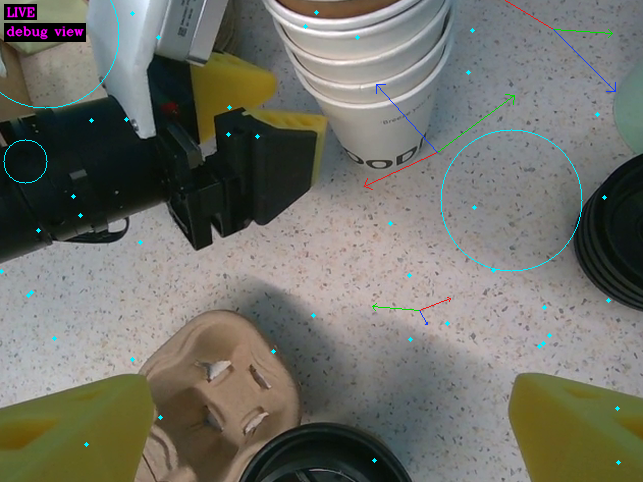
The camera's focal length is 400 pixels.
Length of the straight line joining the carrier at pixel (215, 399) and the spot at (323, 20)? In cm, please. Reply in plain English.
A straight line from the carrier at pixel (215, 399) to the spot at (323, 20) would be 25.5 cm long.

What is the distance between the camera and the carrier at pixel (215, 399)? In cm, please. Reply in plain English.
The carrier at pixel (215, 399) appears at a camera distance of 29.0 cm.

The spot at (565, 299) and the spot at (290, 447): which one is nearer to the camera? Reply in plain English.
Between the spot at (565, 299) and the spot at (290, 447), the one closer to the camera is the spot at (290, 447).

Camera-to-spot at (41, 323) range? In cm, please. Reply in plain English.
The camera is separated from the spot at (41, 323) by 34.3 cm.

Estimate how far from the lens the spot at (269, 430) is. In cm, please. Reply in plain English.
From where the picture was taken, the spot at (269, 430) is about 24.8 cm away.

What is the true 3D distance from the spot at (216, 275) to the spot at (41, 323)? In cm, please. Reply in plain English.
The actual distance between the spot at (216, 275) and the spot at (41, 323) is close to 16.7 cm.

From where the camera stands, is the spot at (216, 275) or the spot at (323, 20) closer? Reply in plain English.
Depth-wise, of the spot at (216, 275) and the spot at (323, 20), the nearer is the spot at (323, 20).

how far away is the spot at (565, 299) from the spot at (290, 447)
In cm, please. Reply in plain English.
The straight-line distance between the spot at (290, 447) and the spot at (565, 299) is 20.1 cm.

